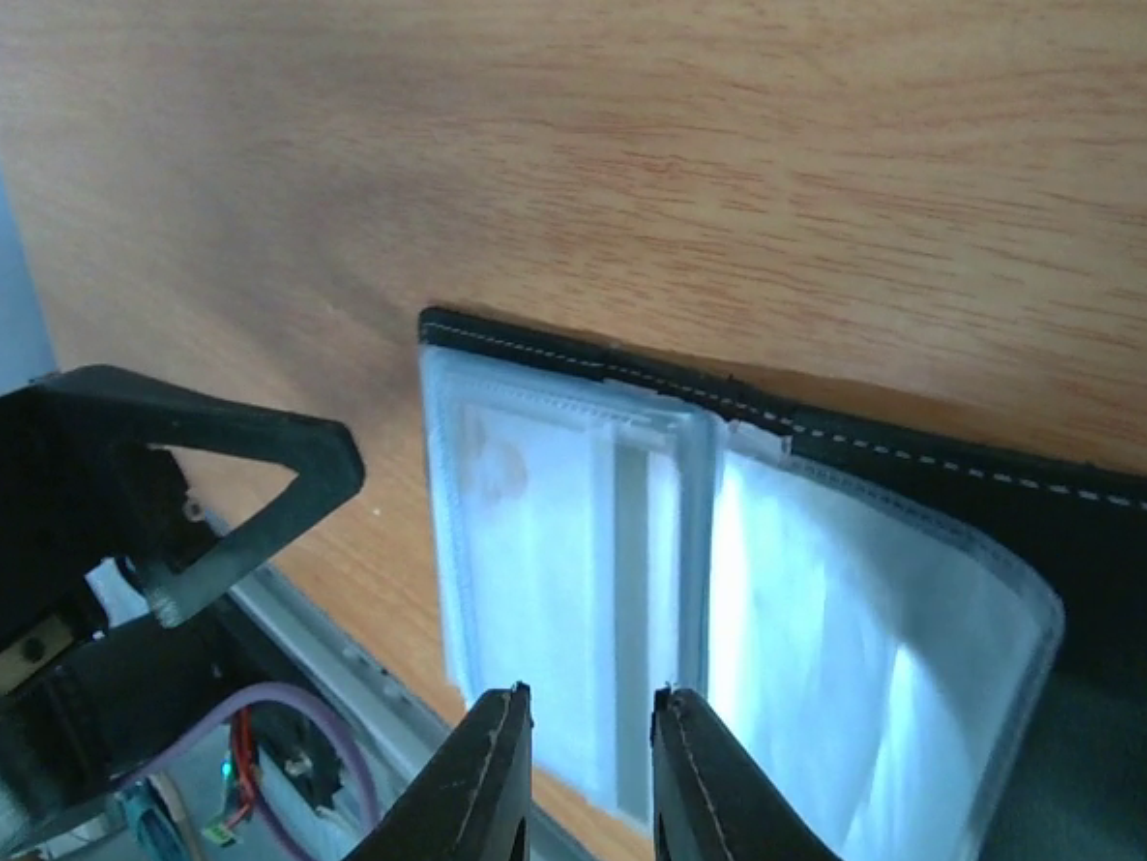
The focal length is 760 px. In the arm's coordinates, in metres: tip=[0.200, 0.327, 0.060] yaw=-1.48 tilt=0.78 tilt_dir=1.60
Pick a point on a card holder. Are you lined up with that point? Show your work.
Card holder: at (1097, 836)
Where the gripper would land if it went straight down: (762, 606)
Error right in the image ≈ 0.049 m
Error up in the image ≈ -0.015 m
Image right, in the arm's axes = (cos(yaw), sin(yaw)) = (cos(-1.48), sin(-1.48)) = (0.091, -0.996)
Image up, in the arm's axes = (-sin(yaw), cos(yaw)) = (0.996, 0.091)
Move = error right * image right + error up * image up = 0.049 * (0.091, -0.996) + (-0.015) * (0.996, 0.091) = (-0.010, -0.050) m
New position = tip + move = (0.200, 0.327) + (-0.010, -0.050) = (0.190, 0.277) m
Distance to move = sqrt((-0.010)^2 + (-0.050)^2) = 0.051 m
Lined up (within 0.02 m)? 0.051 >= 0.02, so no
